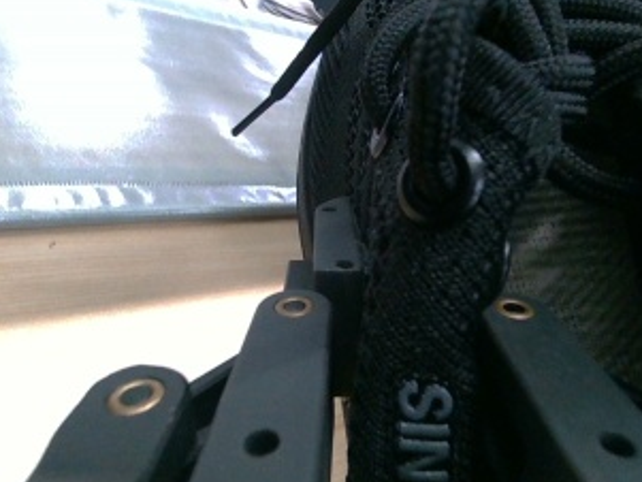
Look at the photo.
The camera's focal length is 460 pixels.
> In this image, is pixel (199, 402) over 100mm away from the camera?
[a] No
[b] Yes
a
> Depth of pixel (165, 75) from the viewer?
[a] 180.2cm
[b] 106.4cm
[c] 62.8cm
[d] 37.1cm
d
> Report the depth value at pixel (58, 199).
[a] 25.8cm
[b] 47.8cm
a
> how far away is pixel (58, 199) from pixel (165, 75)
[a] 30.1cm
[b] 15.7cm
b
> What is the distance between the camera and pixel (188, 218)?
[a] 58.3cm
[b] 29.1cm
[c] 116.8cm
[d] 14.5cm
b
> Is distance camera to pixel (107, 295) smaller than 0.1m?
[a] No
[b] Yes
a
